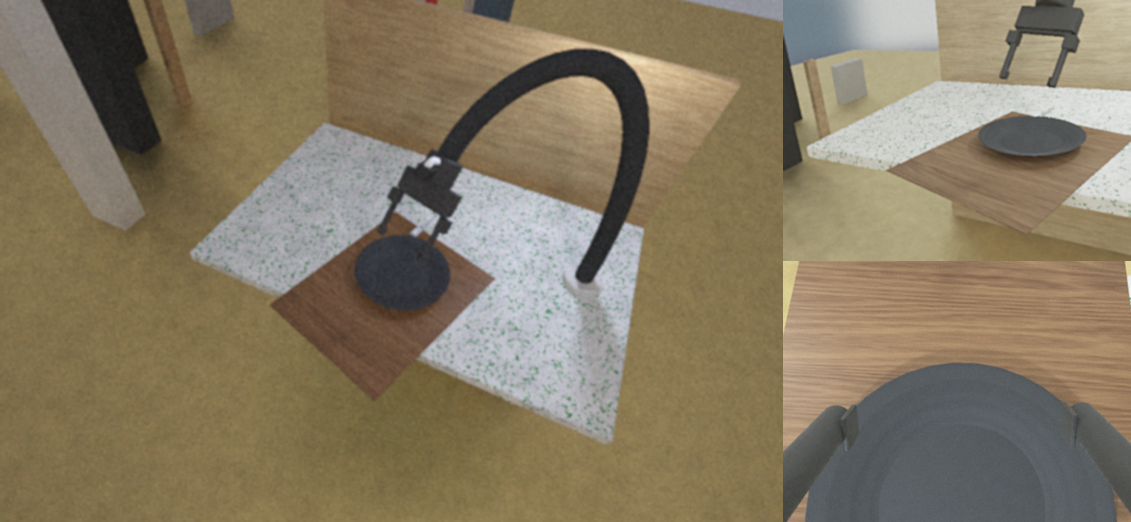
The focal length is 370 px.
Of the two, pixel x=1003, y=314 and pixel x=913, y=506, which one is farther back?
=> Pixel x=1003, y=314.
Of the two, pixel x=1033, y=503 and pixel x=1129, y=361, which one is farther back?
=> Pixel x=1129, y=361.
How far off is the plate near x=960, y=480 from pixel x=1129, y=361?
=> 18.9 centimeters.
Estimate the distance between the camera and the plate near x=960, y=480.
=> 29.6 centimeters.
How far does pixel x=982, y=469 lie from the point of view of this shot?
=> 29.9 centimeters.
Find the depth of pixel x=987, y=360.
=> 33.3 centimeters.
